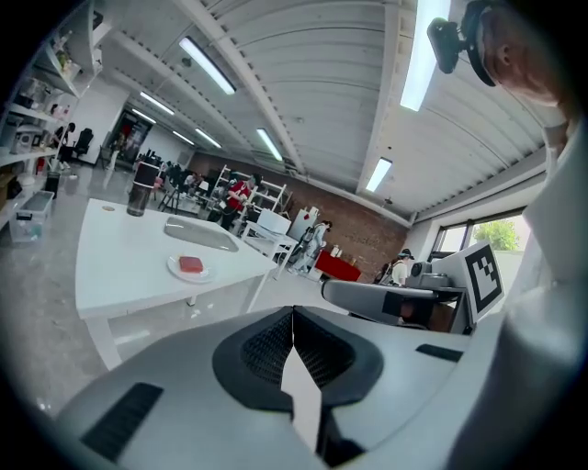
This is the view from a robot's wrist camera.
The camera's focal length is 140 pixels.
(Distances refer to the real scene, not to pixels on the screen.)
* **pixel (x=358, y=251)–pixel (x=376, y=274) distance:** 0.8 m
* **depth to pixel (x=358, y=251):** 3.9 m
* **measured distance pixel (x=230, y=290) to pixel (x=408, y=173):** 3.6 m
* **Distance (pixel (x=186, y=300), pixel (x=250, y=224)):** 1.2 m
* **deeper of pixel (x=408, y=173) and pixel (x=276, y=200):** pixel (x=276, y=200)
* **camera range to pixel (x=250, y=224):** 1.9 m
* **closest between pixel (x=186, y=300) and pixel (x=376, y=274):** pixel (x=186, y=300)
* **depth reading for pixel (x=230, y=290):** 1.5 m
